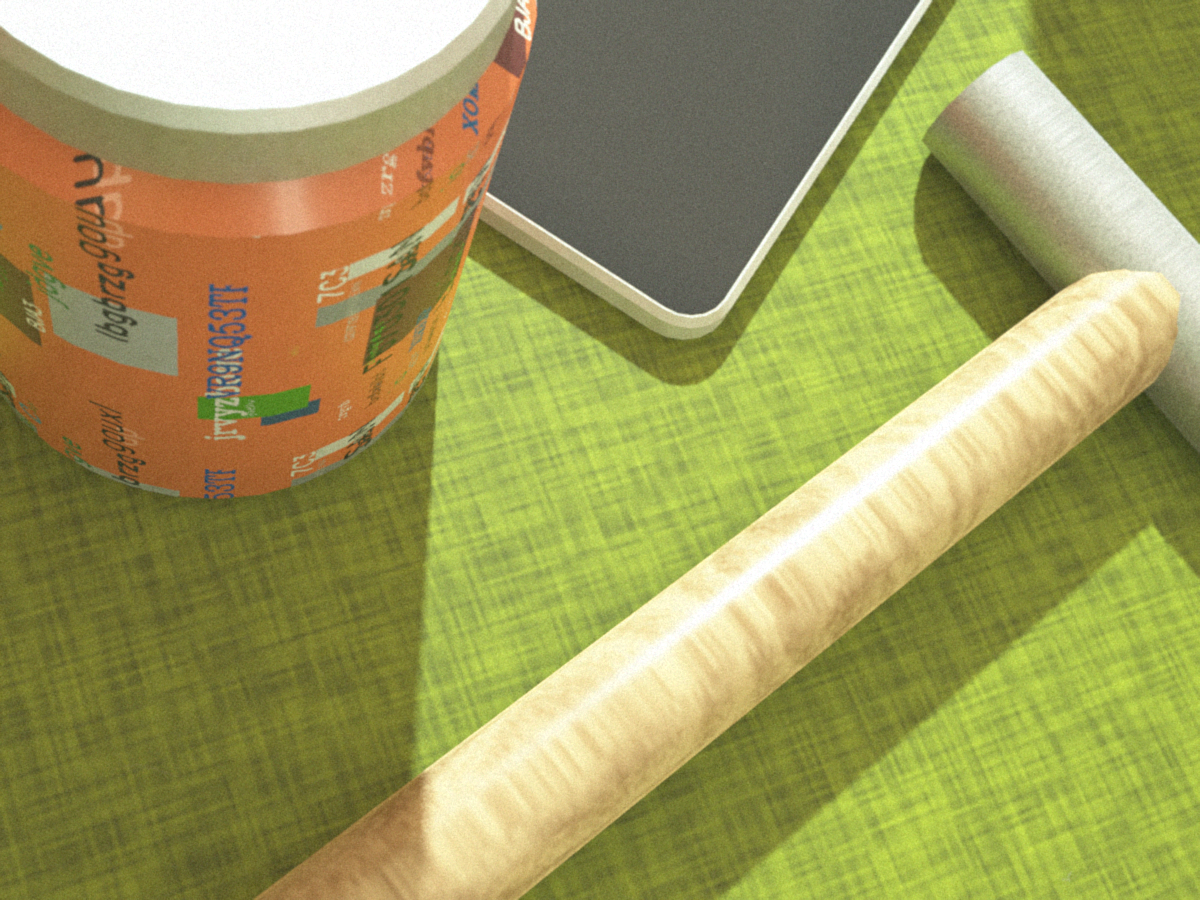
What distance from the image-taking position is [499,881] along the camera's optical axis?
0.258 metres

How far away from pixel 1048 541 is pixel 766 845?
0.277 feet

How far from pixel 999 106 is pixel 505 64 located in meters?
0.145

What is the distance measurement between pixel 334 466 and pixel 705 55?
11.8 centimetres

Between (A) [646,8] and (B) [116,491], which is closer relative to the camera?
(B) [116,491]

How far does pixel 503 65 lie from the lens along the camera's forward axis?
22.2cm

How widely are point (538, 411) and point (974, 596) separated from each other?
3.51 inches

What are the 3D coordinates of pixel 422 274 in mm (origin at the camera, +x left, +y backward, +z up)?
(25, -243, 25)

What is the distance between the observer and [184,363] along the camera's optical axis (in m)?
0.238

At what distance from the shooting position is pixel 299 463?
283 mm

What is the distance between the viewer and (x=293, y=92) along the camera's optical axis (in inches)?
7.58

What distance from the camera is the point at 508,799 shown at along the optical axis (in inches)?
10.23

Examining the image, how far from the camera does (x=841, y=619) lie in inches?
11.40

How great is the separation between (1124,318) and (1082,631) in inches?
2.35

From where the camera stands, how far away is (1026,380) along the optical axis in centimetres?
31.0

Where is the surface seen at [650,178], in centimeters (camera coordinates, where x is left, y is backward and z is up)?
(-1.0, -32.9, 5.3)

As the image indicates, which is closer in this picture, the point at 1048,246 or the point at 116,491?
the point at 116,491

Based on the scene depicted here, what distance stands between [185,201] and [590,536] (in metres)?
0.123

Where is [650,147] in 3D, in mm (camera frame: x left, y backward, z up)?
(-10, -332, 59)

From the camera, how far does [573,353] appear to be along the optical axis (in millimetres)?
320
